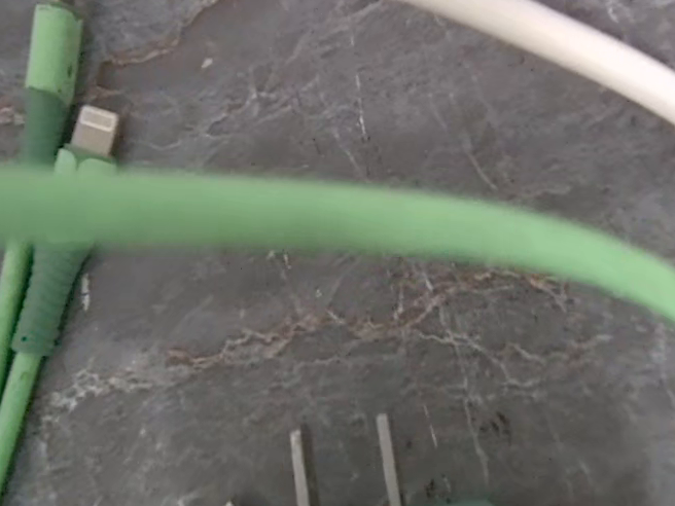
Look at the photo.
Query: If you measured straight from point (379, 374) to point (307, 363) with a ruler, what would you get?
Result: It's about 1.2 centimeters.
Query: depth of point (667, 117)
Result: Its depth is about 10.5 centimeters.
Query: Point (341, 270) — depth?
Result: Somewhere near 11.7 centimeters.
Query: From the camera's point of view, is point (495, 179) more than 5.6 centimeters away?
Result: Yes.
